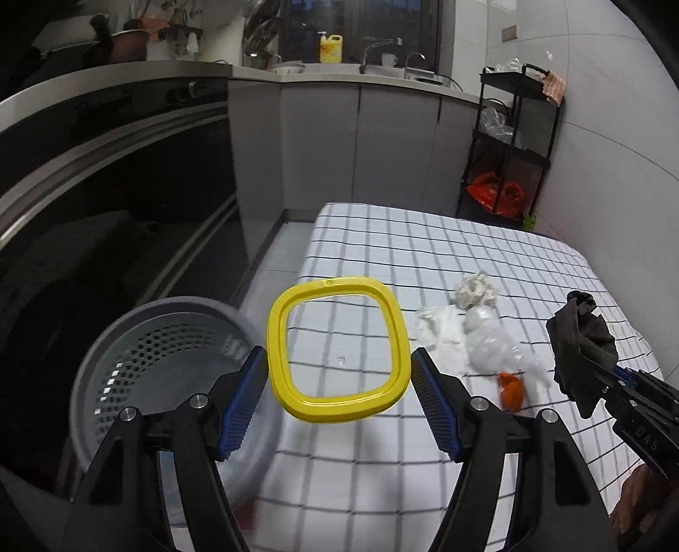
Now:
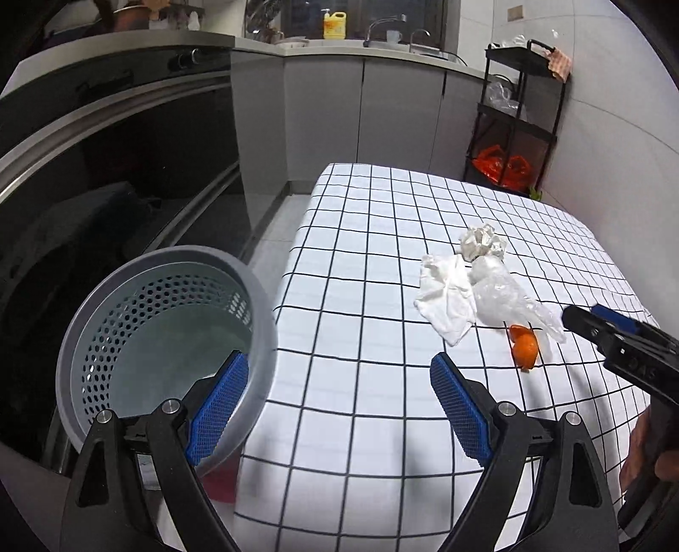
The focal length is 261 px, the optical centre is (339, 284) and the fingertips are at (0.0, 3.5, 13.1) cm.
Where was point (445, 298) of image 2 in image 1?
[438, 351]
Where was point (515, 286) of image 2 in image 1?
[505, 338]
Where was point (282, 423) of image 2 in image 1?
[293, 470]
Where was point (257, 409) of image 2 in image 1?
[271, 459]
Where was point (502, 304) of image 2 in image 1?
[492, 356]
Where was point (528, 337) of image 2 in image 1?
[516, 383]
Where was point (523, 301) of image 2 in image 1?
[511, 352]
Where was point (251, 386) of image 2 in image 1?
[266, 436]
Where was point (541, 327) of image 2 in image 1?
[528, 371]
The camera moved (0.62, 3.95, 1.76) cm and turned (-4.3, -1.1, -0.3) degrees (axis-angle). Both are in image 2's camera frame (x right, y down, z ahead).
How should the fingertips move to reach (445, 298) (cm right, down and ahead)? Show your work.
Same point in image 1: (438, 351)
Lens distortion: too large to triangulate
Estimated depth ≈ 24.5 cm
Right of the camera ≈ 10.6 cm
Down from the camera ≈ 1.4 cm
From the fingertips = (right, down, depth) - fingertips = (10.6, 1.4, 24.5) - (0.0, 3.5, 13.1) = (10.6, -2.1, 11.4) cm
Would the fingertips close on that exact spot? no
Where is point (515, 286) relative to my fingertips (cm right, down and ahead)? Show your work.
Same point in image 1: (505, 338)
Lens distortion: too large to triangulate
Estimated depth ≈ 23.2 cm
Right of the camera ≈ 18.8 cm
Down from the camera ≈ 0.2 cm
From the fingertips = (right, down, depth) - fingertips = (18.8, 0.2, 23.2) - (0.0, 3.5, 13.1) = (18.8, -3.3, 10.1) cm
Would the fingertips close on that exact spot? no
